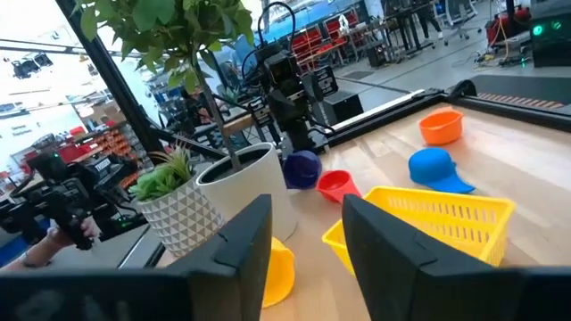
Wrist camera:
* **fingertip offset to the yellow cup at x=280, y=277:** Left 1.8 cm, down 19.8 cm, forward 17.8 cm.
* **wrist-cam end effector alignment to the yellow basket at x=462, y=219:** Right 17.2 cm, down 10.8 cm.
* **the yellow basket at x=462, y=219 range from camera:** 30.0 cm.
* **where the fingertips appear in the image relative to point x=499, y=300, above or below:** Above.
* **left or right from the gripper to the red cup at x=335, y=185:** Right.
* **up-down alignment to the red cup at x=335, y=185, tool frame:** Down 17.1 cm.
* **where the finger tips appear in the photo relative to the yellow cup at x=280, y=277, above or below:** Above.
